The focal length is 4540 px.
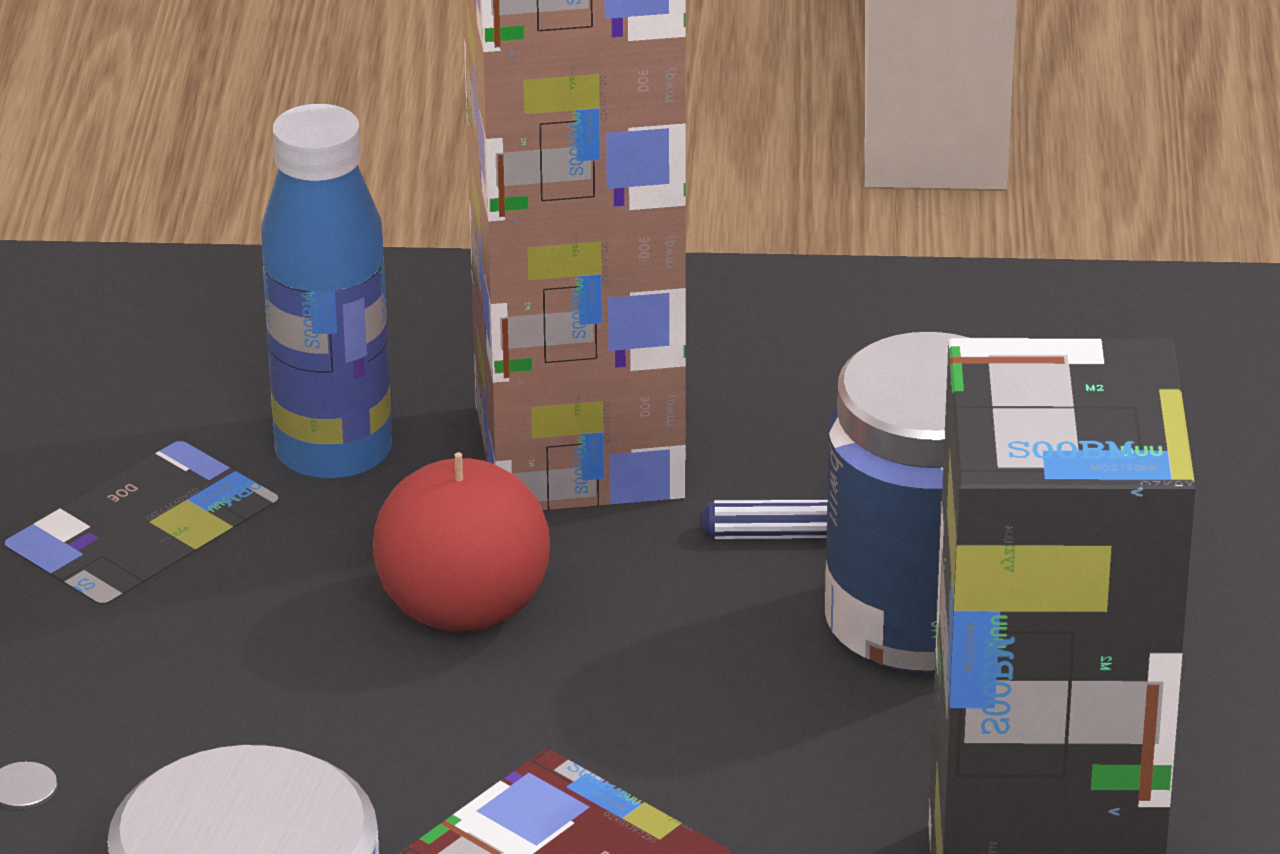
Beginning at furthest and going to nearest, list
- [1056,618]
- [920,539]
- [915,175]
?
[915,175] > [920,539] > [1056,618]

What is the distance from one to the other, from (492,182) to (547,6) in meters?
0.070

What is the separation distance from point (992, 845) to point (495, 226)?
0.990ft

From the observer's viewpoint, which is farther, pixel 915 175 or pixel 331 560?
pixel 915 175

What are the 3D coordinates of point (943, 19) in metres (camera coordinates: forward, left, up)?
(3.329, -0.222, 0.299)

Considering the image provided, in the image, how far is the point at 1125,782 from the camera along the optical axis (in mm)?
1373

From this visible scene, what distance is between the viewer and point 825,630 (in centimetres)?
157.0

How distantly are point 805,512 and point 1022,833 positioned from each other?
246 mm

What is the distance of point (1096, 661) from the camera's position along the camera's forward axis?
4.418 feet

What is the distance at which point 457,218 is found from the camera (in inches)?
133.43

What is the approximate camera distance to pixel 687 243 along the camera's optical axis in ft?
11.022

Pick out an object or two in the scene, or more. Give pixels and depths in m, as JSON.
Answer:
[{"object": "box", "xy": [1060, 597], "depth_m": 1.333}, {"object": "bottle", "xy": [325, 299], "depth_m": 1.600}]

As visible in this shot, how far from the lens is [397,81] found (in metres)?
3.552

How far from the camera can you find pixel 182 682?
1.548 m

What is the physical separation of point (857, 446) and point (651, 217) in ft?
0.381

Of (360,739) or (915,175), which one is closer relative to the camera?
(360,739)

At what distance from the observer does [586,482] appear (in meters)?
1.622

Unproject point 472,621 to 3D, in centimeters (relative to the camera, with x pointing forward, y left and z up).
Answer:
(154.9, 5.7, -6.6)
